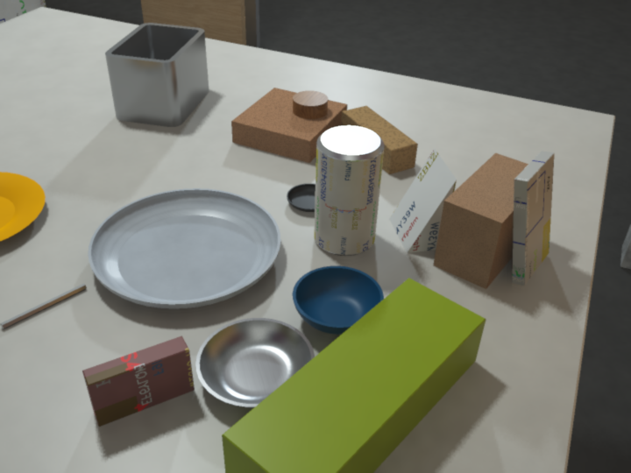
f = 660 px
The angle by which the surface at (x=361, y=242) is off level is 90 deg.
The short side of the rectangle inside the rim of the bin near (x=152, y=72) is 83 millimeters.
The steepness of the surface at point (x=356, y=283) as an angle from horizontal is 60 deg.
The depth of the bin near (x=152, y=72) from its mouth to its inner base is 85 millimeters.
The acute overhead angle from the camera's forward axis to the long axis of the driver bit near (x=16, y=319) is 45 deg.
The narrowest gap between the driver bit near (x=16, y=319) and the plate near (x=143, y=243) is 14 millimeters.
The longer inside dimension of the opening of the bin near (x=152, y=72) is 119 millimeters.
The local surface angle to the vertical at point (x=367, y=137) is 90 deg.
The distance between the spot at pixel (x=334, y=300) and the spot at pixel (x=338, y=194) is 102 millimeters.
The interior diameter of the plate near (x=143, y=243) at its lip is 187 millimeters.
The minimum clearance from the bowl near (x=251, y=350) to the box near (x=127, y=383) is 4 millimeters.
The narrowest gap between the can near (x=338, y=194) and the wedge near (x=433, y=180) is 27 millimeters.
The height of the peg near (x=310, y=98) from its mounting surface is 19 millimeters.
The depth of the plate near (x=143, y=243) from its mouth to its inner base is 19 millimeters.
